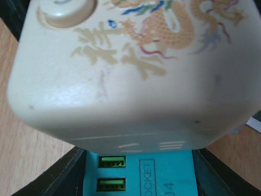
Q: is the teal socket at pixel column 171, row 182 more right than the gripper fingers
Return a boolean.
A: True
